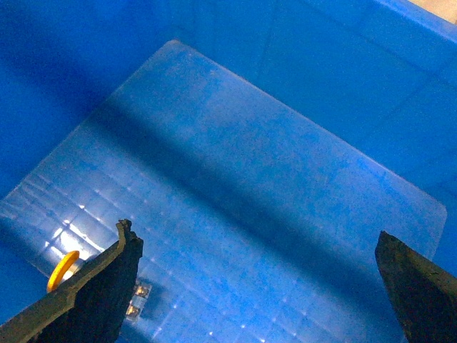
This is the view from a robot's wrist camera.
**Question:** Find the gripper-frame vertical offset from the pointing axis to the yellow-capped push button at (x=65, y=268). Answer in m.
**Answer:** Down by 0.105 m

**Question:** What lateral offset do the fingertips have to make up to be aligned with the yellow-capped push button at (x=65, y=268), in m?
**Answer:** Left by 0.144 m

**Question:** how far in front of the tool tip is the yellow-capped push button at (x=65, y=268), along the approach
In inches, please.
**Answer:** 3.2 in

